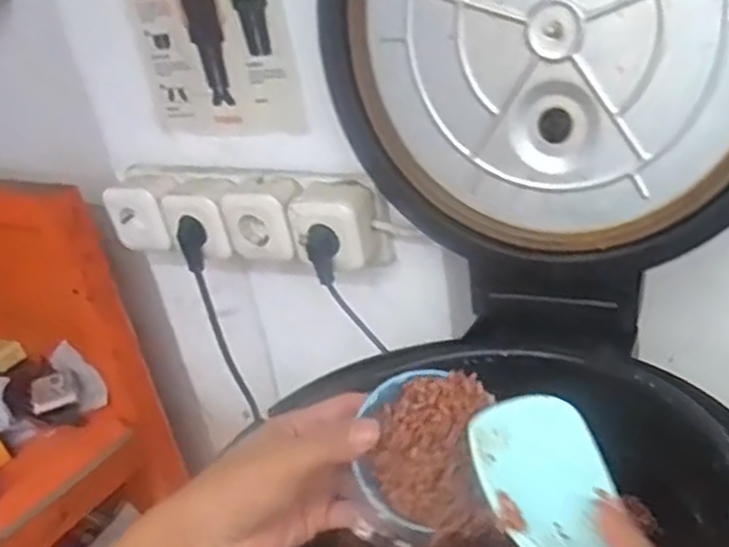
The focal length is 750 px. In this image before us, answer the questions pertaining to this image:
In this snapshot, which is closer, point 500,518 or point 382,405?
point 500,518

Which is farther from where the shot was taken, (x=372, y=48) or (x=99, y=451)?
(x=99, y=451)

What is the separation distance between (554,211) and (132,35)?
1.710ft

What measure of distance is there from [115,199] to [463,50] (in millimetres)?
492

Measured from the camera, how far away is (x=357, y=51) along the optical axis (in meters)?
0.70

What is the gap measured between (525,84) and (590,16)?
0.245 feet

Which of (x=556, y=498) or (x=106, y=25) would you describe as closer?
(x=556, y=498)

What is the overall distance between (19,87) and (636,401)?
136.1 centimetres

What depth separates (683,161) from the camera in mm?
601

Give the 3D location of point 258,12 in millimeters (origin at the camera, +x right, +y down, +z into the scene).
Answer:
(-104, -263, 799)

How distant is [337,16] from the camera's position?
69.3 centimetres

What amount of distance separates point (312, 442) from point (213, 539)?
76mm

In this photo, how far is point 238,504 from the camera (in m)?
0.42

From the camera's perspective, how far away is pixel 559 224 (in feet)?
2.19

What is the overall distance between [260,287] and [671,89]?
1.907ft

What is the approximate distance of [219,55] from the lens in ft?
2.77

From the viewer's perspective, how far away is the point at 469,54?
65.6 cm

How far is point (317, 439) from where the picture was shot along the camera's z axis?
414 mm

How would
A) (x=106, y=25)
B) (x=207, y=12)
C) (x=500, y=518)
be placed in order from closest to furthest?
(x=500, y=518)
(x=207, y=12)
(x=106, y=25)

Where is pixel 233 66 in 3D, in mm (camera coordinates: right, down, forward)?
(-136, -220, 839)

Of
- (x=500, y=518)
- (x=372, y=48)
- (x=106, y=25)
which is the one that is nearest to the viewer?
(x=500, y=518)

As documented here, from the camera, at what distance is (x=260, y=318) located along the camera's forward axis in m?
1.01

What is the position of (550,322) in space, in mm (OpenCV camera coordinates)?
(174, 45, 681)
